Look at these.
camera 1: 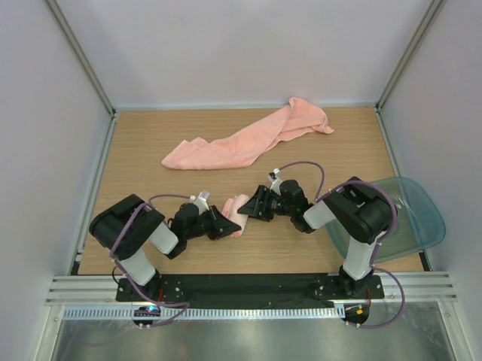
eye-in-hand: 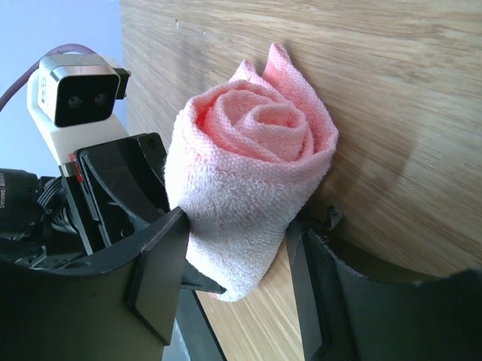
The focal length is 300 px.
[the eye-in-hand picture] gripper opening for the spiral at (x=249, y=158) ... 7.6 centimetres
